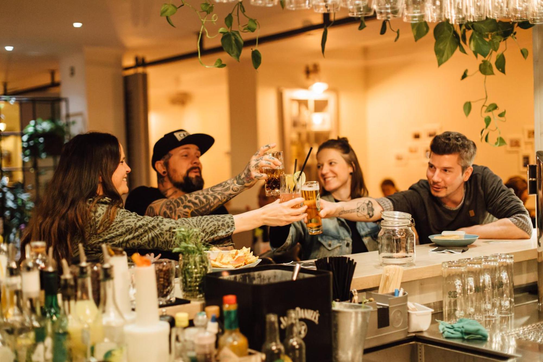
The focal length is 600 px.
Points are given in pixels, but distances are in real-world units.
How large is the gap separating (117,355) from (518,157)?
6.76 m

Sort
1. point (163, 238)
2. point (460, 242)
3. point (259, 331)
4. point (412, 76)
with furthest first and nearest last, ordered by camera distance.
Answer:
point (412, 76) → point (460, 242) → point (163, 238) → point (259, 331)

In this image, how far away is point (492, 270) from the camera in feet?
7.89

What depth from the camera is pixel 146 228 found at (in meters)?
2.35

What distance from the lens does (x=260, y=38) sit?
6738 mm

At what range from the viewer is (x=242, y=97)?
827 cm

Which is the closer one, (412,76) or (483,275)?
(483,275)

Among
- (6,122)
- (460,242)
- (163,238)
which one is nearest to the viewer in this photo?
(163,238)

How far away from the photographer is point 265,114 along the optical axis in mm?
8266

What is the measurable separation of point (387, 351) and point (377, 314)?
170 mm

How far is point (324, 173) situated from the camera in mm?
3695

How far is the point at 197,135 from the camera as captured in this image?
148 inches

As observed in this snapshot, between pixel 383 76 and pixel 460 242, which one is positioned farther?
pixel 383 76

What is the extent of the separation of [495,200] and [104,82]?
589 centimetres

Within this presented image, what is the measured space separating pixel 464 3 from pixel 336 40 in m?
5.56

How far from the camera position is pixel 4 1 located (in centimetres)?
550

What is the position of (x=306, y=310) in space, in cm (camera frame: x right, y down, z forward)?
(10, 36, 166)

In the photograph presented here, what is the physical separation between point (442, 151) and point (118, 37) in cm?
489

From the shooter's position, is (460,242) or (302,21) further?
(302,21)

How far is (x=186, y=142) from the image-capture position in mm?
3777

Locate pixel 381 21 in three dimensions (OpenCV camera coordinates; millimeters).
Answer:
(1227, -1777, 6734)

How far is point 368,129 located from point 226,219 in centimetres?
721

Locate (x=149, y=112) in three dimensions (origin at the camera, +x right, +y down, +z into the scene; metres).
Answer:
(-2.29, -1.28, 11.34)
